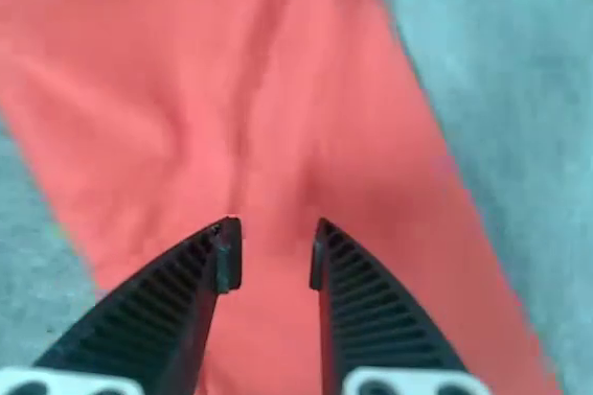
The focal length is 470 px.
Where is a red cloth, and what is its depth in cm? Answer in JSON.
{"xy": [186, 67], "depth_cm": 15.8}
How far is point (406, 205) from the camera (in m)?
0.178
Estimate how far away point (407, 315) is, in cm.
9.4
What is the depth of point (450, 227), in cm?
18.2
